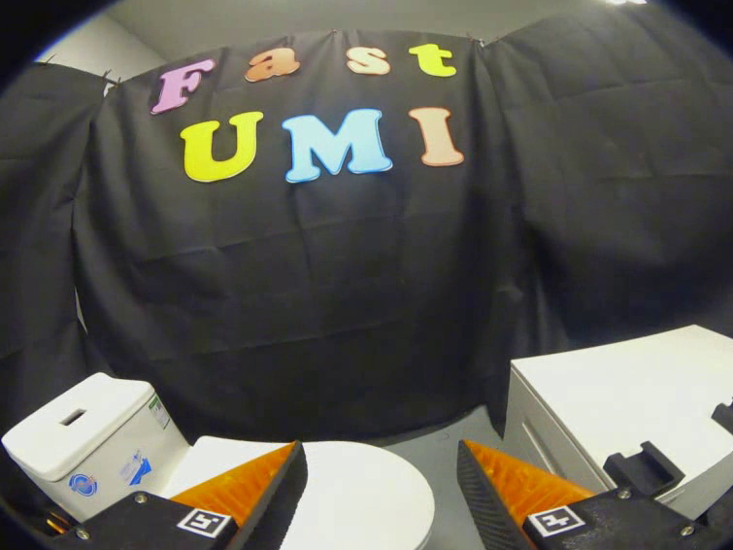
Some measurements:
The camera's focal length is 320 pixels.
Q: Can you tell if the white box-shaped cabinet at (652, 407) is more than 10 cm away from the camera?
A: yes
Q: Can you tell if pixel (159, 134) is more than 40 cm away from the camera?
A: yes
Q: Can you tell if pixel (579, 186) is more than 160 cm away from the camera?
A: no
